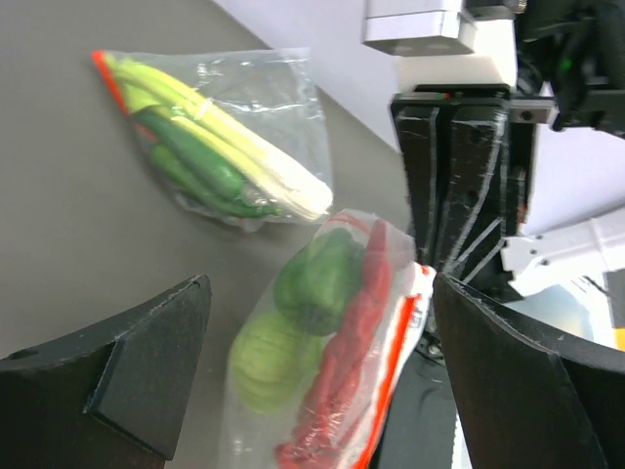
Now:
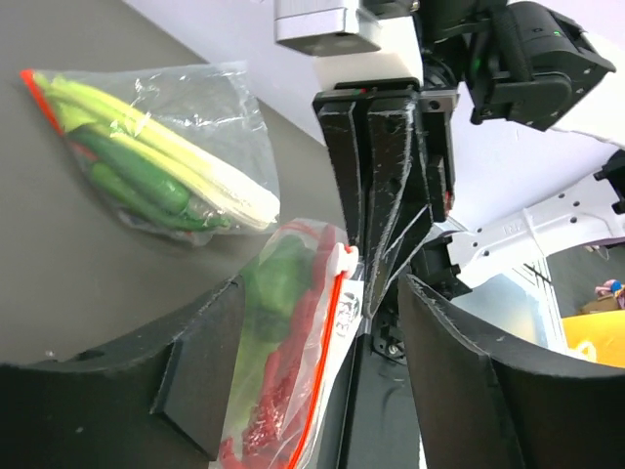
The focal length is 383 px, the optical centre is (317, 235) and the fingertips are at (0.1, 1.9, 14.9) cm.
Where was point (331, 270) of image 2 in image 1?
[405, 289]
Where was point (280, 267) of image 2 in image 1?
[330, 261]
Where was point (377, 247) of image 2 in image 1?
[446, 261]
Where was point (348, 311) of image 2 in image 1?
[413, 325]
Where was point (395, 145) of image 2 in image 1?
[478, 156]
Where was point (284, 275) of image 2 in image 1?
[334, 270]
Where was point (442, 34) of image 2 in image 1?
[536, 33]
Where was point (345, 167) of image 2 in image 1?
[419, 175]
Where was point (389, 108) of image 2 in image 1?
[477, 118]
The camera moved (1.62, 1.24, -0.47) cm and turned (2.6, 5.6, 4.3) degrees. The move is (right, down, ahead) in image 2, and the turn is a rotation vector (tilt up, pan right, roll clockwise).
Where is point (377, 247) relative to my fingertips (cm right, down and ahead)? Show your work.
Same point in image 1: (446, 261)
Lens distortion: small
Corrected for the turn = (446, 261) rotated by (-2.6, -5.6, -4.3) degrees = (408, 269)
Parallax in x = 408 - 377 = 31 px
Pixels from centre = 408 - 317 = 91 px
Depth = (focal length * move right - pixels from centre * move ahead) / parallax = (383 * 1.62 - 91 * (-0.47)) / 31 = (620.46 - (-42.77)) / 31 = 663.23 / 31 = 21.4 cm
Right of the camera = (x - centre x) * depth / focal length = (377 - 317) * 21.4 / 383 = 3.4 cm
Down from the camera = (y - centre y) * depth / focal length = (247 - 235) * 21.4 / 383 = 0.7 cm
From the fingertips = (right, down, depth) - fingertips = (3.4, 0.7, 21.4) - (0.1, 1.9, 14.9) = (3.3, -1.2, 6.5) cm
Would closing now pinch that exact spot? no
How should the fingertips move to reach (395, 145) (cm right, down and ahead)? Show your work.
Same point in image 1: (478, 156)
Lens distortion: small
Corrected for the turn = (478, 156) rotated by (-2.6, -5.6, -4.3) degrees = (429, 166)
Parallax in x = 429 - 395 = 34 px
Pixels from centre = 429 - 317 = 112 px
Depth = (focal length * move right - pixels from centre * move ahead) / parallax = (383 * 1.62 - 112 * (-0.47)) / 34 = (620.46 - (-52.64)) / 34 = 673.1 / 34 = 19.8 cm
Right of the camera = (x - centre x) * depth / focal length = (395 - 317) * 19.8 / 383 = 4.0 cm
Down from the camera = (y - centre y) * depth / focal length = (145 - 235) * 19.8 / 383 = -4.7 cm
From the fingertips = (right, down, depth) - fingertips = (4.0, -4.7, 19.8) - (0.1, 1.9, 14.9) = (3.9, -6.6, 4.9) cm
Would closing now pinch that exact spot? no
